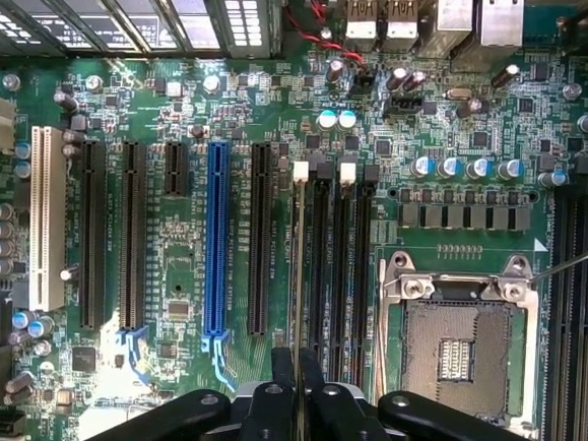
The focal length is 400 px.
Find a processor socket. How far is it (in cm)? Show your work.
Location: (456, 345)
Edges: (375, 340), (536, 345)
Apparent span = √((536 − 375)² + (345 − 340)²) = 161 px
Real span ≈ 7.7 cm
Depth = focal length × real span / apparent span = 400 × 7.7 / 161 = 19.1 cm
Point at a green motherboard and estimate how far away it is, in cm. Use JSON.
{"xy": [184, 265], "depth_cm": 19.7}
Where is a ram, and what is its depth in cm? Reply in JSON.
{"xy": [297, 285], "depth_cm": 19.0}
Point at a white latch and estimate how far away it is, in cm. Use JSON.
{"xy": [300, 173], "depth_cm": 17.5}
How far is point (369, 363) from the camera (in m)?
0.192
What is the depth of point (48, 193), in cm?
18.3
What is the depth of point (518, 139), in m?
0.188
